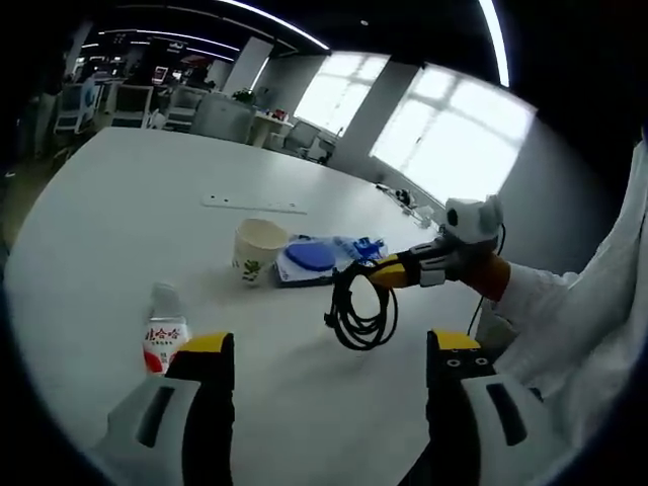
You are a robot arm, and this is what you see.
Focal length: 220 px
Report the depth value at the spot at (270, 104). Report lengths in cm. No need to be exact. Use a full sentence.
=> The spot at (270, 104) lies at roughly 461 cm from the camera.
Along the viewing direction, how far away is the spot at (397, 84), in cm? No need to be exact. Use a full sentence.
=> The estimated depth of the spot at (397, 84) from the camera is 239 cm.
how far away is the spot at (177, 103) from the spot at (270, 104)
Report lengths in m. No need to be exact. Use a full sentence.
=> The distance separating the spot at (270, 104) and the spot at (177, 103) is roughly 3.44 m.
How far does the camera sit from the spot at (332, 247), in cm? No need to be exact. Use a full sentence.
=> Seen from the camera, the spot at (332, 247) lies at a depth of 47 cm.
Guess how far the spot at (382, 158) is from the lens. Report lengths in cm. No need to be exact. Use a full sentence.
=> The spot at (382, 158) is at a depth of 274 cm.
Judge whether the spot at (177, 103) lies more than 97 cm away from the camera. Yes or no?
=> yes
